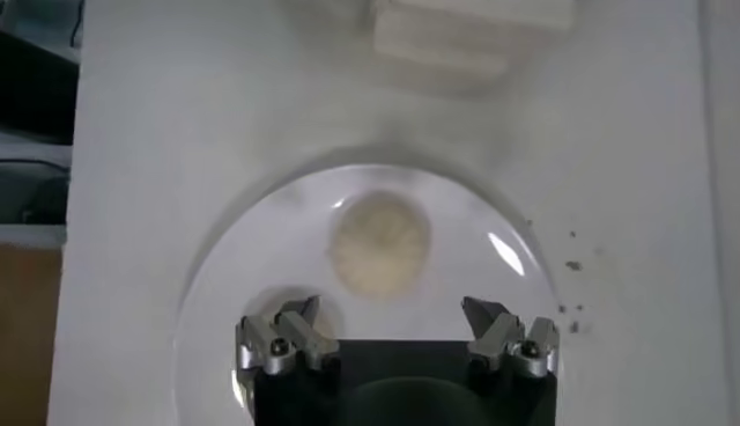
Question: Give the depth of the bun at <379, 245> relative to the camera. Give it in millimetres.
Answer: roughly 313 mm

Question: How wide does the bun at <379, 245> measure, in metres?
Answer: roughly 0.081 m

